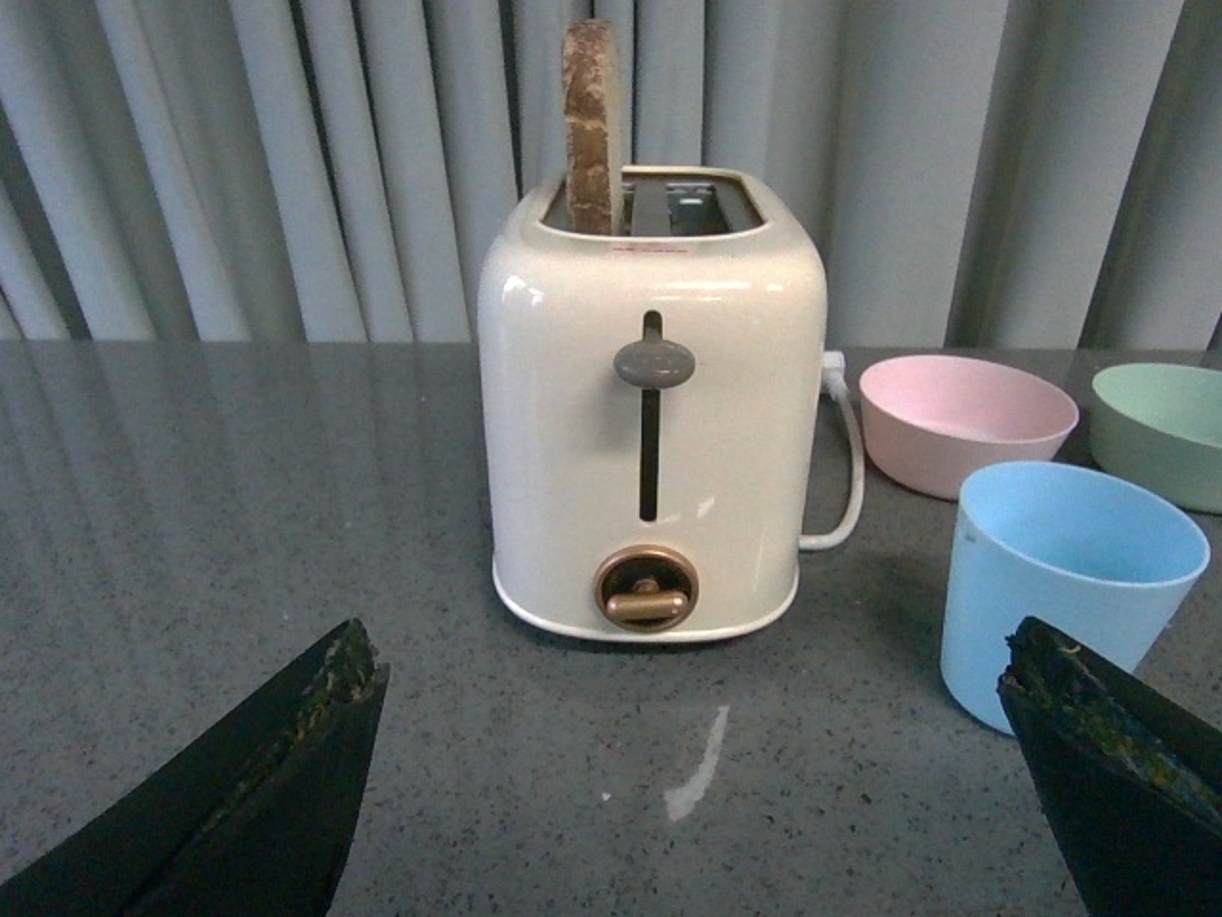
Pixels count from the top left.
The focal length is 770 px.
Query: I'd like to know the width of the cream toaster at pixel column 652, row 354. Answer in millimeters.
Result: 114 millimeters.
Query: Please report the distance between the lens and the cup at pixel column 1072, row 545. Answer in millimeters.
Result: 291 millimeters.
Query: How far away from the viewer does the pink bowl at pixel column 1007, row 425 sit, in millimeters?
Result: 452 millimeters.
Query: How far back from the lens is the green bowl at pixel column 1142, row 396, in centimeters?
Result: 46.9 centimeters.
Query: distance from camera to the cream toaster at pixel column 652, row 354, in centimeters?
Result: 22.0 centimeters.
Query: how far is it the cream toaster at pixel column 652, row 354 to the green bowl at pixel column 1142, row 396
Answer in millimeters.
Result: 405 millimeters.
